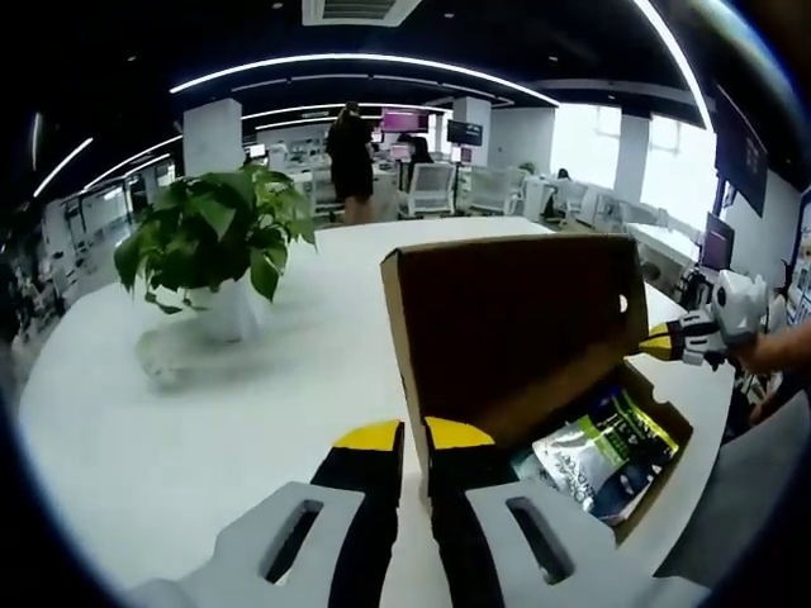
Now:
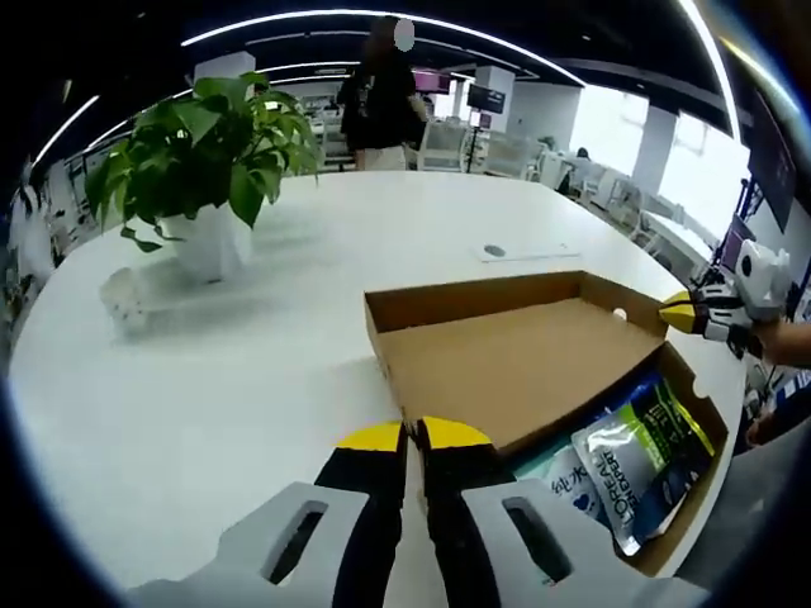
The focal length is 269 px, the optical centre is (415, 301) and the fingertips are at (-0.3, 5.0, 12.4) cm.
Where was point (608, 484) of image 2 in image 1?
[567, 479]
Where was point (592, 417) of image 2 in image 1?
[552, 428]
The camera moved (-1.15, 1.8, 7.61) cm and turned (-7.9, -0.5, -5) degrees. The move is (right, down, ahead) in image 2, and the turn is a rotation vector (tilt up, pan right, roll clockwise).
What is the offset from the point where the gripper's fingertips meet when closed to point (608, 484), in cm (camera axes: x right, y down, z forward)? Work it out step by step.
In image 1: (567, 479)
Lens distortion: too large to triangulate
Depth by eye ≈ 11.9 cm
Right of the camera ≈ 13.8 cm
Down from the camera ≈ 13.1 cm
Offset = (right, down, depth) − fingertips = (13.8, 13.1, 11.9) − (-0.3, 5.0, 12.4) = (14.1, 8.1, -0.5) cm
Is that point where the fingertips would close? no
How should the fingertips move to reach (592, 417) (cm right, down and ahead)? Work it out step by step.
In image 1: (552, 428)
Lens distortion: too large to triangulate
Depth by eye ≈ 17.2 cm
Right of the camera ≈ 14.7 cm
Down from the camera ≈ 9.6 cm
Offset = (right, down, depth) − fingertips = (14.7, 9.6, 17.2) − (-0.3, 5.0, 12.4) = (15.0, 4.6, 4.8) cm
Is that point where the fingertips would close? no
